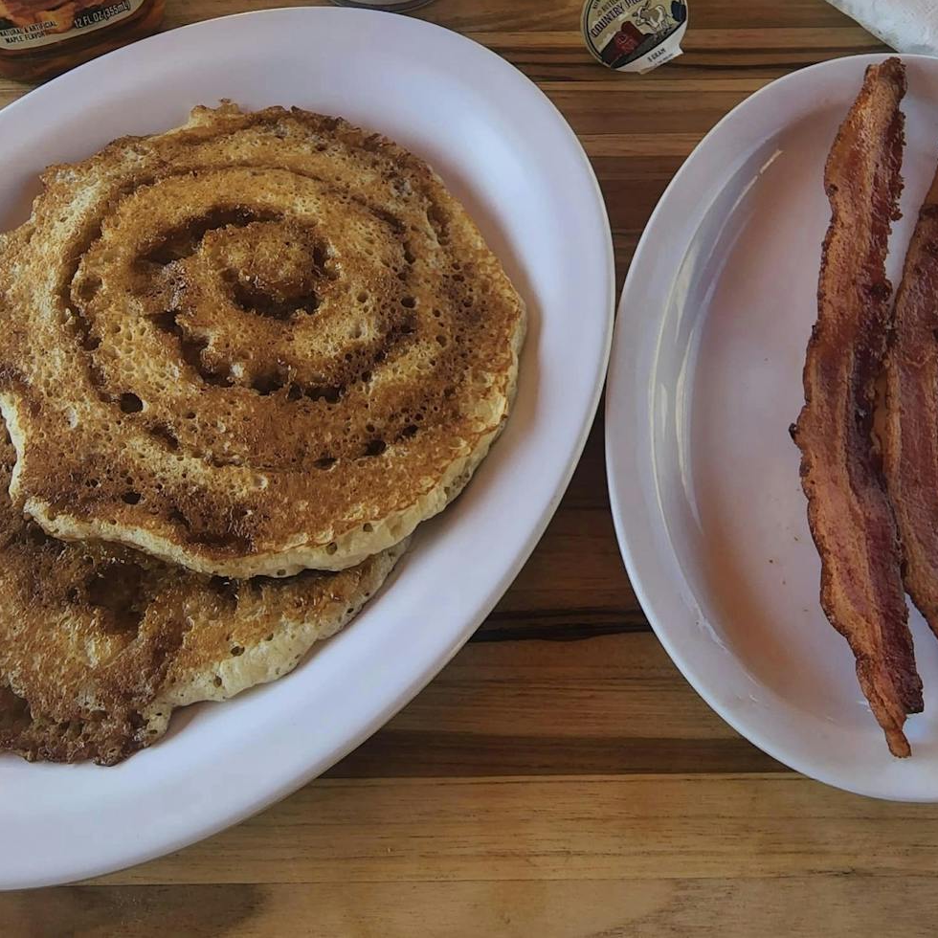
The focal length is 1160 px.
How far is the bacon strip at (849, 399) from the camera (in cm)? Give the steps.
Edge pixels: (880, 60), (897, 759)
Real span ≈ 21.1 cm
Span in pixels = √((897 - 880)² + (759 - 60)²) = 699 px
Distance from the camera = focal length · real span / span in pixels = 1160 · 21.1 / 699 = 35.0 cm
